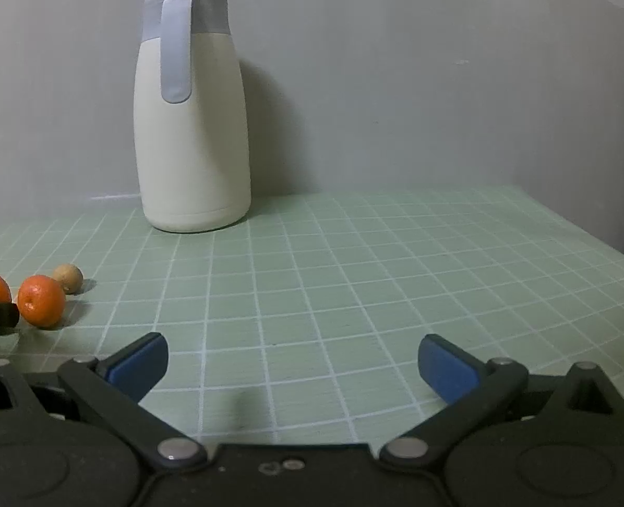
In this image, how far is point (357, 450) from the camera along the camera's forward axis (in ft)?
0.191

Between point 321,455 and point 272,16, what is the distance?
20.81 inches

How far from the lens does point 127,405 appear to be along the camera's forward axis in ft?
0.223

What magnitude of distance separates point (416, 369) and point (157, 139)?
1.071ft

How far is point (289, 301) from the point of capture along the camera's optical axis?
29.5 centimetres

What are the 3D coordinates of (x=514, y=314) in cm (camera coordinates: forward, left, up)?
(26.8, -15.6, -4.7)

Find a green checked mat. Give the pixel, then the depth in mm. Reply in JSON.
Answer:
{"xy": [356, 282], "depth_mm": 319}

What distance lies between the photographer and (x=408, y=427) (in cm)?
18.0

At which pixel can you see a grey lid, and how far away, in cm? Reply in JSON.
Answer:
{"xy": [213, 13], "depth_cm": 34.3}

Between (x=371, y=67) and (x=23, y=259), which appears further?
(x=371, y=67)

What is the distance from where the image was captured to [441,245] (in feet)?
1.254

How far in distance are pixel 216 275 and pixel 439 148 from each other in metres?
0.403

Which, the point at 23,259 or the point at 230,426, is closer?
the point at 230,426

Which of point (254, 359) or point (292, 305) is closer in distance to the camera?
point (254, 359)

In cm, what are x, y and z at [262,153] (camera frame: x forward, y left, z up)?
(52.2, 6.8, 13.9)

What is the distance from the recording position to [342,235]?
0.410 meters

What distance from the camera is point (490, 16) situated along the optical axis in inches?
19.15

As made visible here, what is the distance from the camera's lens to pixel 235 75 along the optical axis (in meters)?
0.384

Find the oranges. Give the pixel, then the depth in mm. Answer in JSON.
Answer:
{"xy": [40, 301], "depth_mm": 231}

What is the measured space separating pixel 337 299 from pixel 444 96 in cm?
40.0
